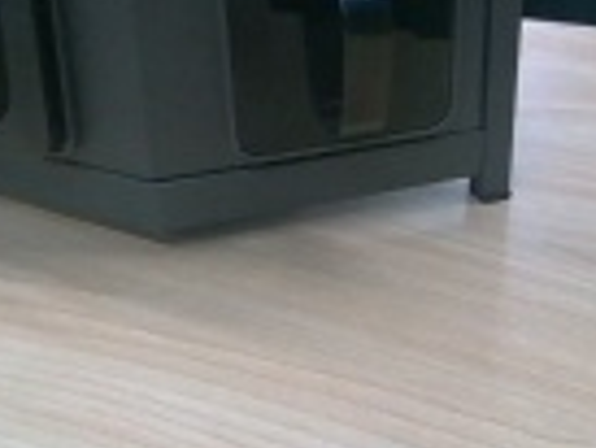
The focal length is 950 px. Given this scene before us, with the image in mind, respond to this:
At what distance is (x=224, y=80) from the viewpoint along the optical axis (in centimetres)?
32.5

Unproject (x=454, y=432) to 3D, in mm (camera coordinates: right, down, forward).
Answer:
(43, 57, 272)

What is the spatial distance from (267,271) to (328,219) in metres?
0.04

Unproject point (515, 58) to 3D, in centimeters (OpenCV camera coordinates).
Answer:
(7.9, -6.1, 35.1)

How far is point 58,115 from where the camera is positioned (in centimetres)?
34.1

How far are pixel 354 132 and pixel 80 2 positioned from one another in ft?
0.34

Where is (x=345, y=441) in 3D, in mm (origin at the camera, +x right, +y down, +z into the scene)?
(13, 59, 269)

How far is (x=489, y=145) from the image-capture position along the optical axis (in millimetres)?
371

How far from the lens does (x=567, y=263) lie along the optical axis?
0.35m

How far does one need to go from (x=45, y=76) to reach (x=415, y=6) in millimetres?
132

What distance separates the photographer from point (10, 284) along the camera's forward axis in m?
0.34

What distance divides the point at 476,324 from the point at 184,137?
0.12 meters

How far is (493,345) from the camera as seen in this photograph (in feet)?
1.00

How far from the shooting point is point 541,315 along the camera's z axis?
319 mm

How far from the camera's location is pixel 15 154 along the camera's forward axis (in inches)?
14.65

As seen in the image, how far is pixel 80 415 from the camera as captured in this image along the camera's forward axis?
0.28 metres

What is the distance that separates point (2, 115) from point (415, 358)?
17.7 cm
